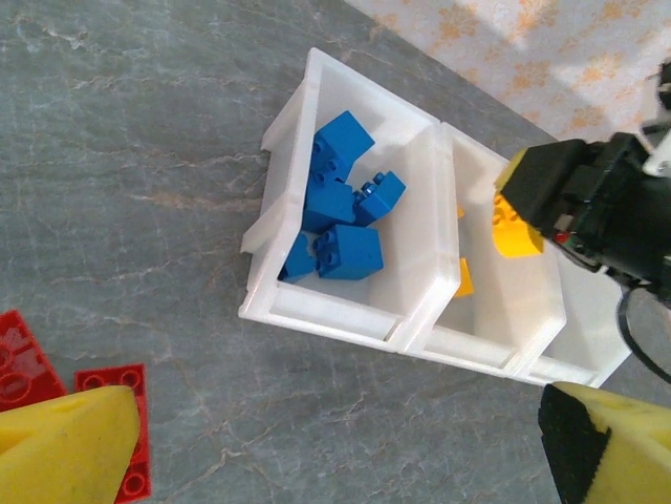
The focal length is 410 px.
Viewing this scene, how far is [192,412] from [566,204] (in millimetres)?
249

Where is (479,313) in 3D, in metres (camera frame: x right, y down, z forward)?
(0.139, 0.056, 0.384)

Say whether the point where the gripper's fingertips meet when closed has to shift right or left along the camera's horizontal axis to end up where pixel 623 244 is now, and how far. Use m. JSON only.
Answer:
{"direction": "right", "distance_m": 0.160}

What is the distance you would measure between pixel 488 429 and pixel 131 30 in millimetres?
428

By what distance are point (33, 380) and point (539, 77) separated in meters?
0.66

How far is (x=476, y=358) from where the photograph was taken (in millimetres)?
323

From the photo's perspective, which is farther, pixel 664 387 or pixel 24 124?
pixel 664 387

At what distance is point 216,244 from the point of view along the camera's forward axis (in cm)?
28.0

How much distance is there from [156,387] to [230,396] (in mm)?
43

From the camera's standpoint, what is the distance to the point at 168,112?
294 millimetres

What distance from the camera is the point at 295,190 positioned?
9.12 inches

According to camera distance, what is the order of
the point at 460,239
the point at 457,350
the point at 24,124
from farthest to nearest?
the point at 460,239 > the point at 457,350 > the point at 24,124

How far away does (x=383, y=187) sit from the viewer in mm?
313

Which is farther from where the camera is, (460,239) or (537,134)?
(537,134)

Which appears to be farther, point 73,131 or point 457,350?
point 457,350

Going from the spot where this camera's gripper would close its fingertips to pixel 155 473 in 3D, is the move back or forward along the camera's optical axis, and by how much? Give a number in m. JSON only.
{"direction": "forward", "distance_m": 0.124}

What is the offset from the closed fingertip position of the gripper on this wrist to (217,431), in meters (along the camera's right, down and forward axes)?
(-0.067, 0.070, 0.147)

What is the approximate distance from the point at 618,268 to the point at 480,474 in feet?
0.66

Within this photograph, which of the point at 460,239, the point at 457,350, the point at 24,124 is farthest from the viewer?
the point at 460,239

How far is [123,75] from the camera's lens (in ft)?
0.94

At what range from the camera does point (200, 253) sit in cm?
27.2

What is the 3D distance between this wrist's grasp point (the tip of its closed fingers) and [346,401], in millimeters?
211

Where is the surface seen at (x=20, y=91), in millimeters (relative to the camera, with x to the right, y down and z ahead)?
(-187, -97, 246)

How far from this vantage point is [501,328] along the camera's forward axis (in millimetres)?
358

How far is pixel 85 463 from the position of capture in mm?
77

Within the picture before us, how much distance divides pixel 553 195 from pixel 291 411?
214 mm

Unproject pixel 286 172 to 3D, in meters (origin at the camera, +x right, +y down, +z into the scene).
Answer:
(-0.028, -0.051, 0.263)
